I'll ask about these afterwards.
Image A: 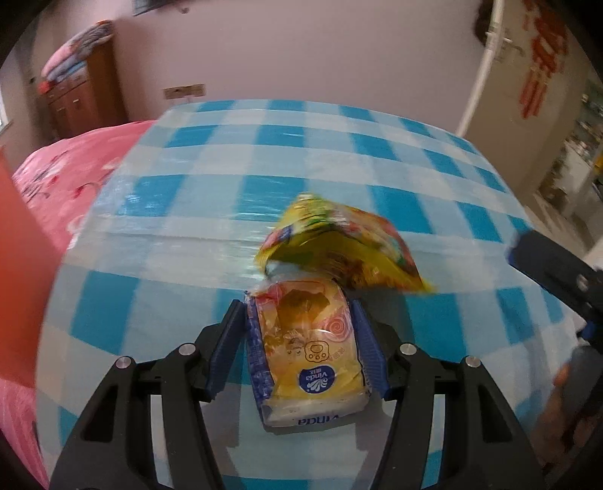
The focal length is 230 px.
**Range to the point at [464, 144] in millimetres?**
348 mm

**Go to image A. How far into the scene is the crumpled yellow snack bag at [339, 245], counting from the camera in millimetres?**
117 mm

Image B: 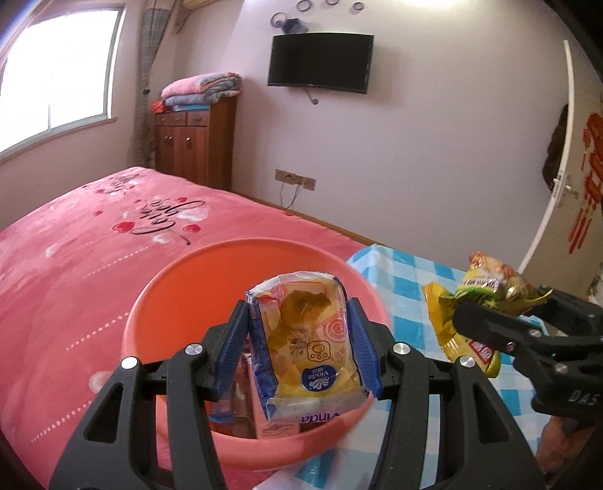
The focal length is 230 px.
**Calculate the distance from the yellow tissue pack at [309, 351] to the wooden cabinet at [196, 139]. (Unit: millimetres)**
1969 mm

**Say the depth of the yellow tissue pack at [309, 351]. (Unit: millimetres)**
103 mm

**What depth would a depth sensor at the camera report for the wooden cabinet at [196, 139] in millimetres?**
1623 mm

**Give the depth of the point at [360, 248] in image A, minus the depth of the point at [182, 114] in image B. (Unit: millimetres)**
-1450 mm

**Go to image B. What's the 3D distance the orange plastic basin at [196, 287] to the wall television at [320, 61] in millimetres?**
1543 mm

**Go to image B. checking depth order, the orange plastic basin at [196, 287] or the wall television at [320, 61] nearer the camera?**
the orange plastic basin

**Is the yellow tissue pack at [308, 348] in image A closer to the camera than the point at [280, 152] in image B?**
yes

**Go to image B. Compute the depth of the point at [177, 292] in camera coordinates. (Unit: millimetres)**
203 mm

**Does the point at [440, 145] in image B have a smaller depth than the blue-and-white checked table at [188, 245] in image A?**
no

